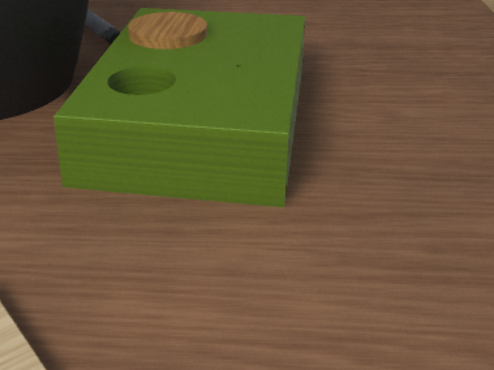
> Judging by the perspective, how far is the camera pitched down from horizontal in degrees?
33 deg
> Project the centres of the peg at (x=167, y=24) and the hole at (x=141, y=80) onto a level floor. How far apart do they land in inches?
2.7 inches
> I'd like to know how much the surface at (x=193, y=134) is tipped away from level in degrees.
90 deg
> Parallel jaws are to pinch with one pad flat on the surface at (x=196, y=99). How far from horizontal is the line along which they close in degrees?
90 deg
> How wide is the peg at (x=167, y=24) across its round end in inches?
1.9 inches
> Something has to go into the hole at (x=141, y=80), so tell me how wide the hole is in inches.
1.4 inches
